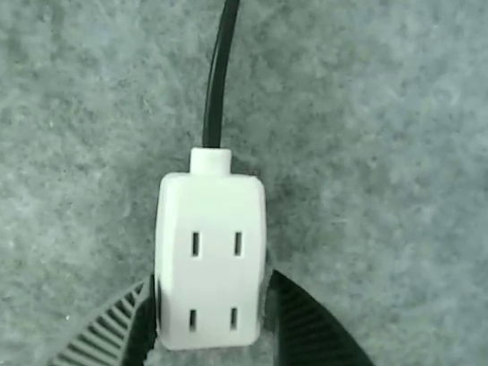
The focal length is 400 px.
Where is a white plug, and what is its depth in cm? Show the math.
Position in the image: (211, 216)
Endpoints: (207, 347), (213, 149)
Size in pixels = √((213 - 207)² + (347 - 149)²) = 198 px
Real size ≈ 5.6 cm
Distance from the camera = focal length × real size / size in pixels = 400 × 5.6 / 198 = 11.3 cm
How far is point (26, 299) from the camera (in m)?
0.125
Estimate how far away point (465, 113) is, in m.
0.135
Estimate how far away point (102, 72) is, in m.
0.118
